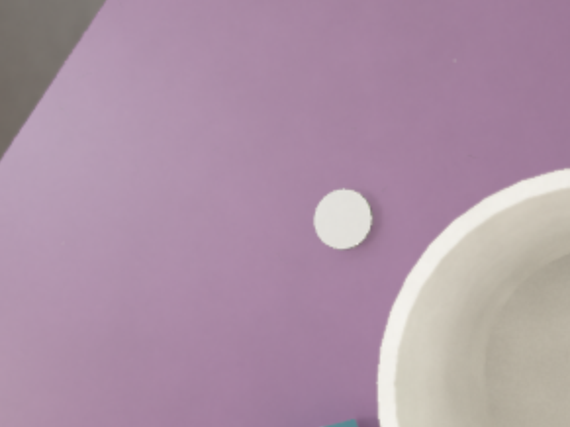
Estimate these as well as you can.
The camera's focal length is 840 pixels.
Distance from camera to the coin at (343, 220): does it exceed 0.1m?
Yes.
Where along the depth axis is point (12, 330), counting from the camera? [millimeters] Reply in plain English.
The camera is separated from point (12, 330) by 295mm.
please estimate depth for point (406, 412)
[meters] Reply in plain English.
The depth of point (406, 412) is 0.15m.
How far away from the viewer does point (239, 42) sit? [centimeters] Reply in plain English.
From the lens, point (239, 42) is about 28cm away.
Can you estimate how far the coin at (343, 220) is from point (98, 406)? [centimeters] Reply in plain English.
As the crow flies, point (98, 406) to the coin at (343, 220) is 10cm.
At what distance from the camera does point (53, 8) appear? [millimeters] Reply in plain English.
Point (53, 8) sits 1362mm from the camera.
